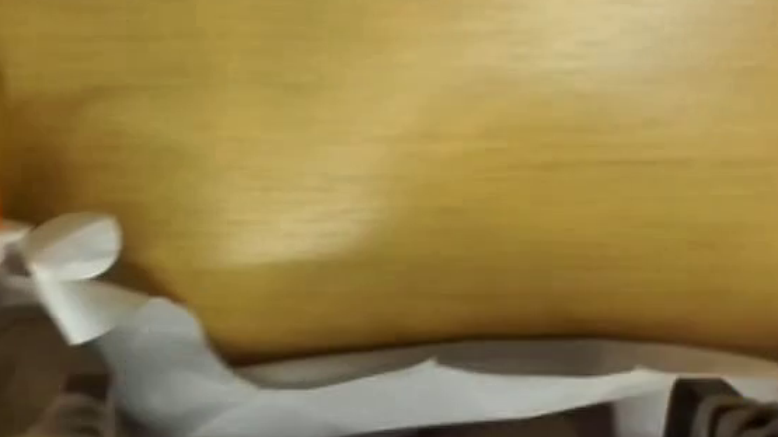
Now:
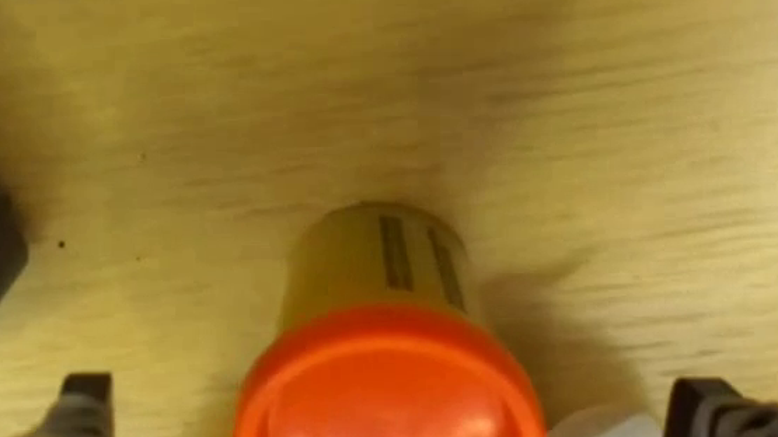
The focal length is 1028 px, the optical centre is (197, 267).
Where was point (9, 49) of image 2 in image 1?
out of view
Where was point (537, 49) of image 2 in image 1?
out of view
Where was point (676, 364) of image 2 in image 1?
[168, 194]
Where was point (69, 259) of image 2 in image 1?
out of view
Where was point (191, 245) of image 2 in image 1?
out of view
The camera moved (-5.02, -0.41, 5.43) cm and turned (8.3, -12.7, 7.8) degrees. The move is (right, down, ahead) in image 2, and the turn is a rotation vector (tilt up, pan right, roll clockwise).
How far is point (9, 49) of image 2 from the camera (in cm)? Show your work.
Match in image 1: out of view, so can't triangulate
Depth ≈ 20.4 cm
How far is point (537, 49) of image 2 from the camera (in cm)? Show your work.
Match in image 1: out of view, so can't triangulate
Depth ≈ 18.9 cm
